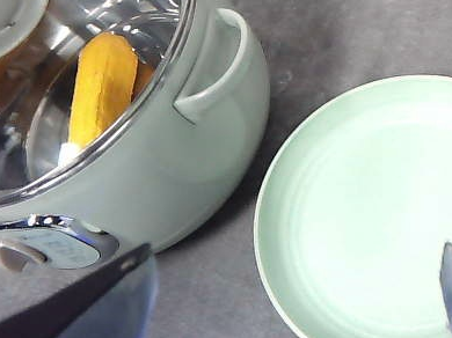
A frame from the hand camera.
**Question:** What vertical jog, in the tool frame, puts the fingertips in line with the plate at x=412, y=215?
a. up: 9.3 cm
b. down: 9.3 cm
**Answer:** b

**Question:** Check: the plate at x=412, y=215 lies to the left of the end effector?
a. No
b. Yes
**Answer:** a

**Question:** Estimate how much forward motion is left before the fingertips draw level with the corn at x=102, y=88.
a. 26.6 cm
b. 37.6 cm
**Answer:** a

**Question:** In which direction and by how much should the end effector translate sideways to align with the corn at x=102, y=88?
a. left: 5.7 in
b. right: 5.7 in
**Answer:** a

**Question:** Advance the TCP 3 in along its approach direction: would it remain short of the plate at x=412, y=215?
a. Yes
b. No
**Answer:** a

